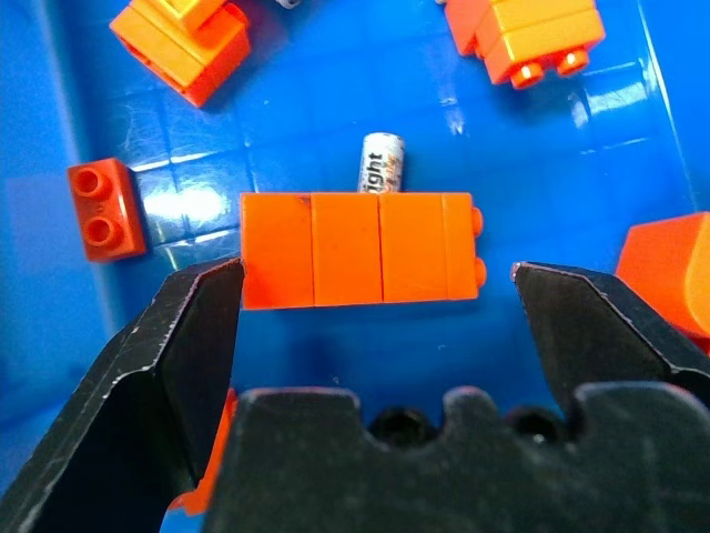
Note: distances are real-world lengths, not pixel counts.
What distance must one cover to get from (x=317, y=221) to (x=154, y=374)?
0.064 metres

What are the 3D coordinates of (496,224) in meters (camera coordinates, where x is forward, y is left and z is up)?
(0.143, -0.048, 0.014)

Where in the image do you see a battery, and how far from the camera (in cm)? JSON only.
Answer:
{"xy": [381, 162], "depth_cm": 13.1}

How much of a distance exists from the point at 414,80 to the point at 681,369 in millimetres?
120

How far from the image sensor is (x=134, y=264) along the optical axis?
0.435 ft

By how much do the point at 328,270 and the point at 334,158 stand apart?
4.7 cm

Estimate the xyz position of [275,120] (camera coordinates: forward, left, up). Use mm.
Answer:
(144, 24, 48)

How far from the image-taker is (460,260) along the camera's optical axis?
120 mm

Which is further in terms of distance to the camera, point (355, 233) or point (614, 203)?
point (614, 203)

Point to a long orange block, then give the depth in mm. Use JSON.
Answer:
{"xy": [358, 248], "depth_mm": 115}

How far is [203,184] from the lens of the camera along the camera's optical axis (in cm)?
13.9

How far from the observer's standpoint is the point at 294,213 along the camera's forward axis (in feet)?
0.378

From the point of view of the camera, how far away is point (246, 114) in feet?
0.470

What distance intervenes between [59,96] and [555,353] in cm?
15.7

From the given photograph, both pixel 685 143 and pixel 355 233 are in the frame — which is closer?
pixel 355 233

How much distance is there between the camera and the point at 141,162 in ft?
0.453

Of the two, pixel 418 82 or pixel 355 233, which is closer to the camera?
pixel 355 233

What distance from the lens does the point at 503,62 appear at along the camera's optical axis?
0.124m

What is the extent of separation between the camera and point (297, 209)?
0.379 ft
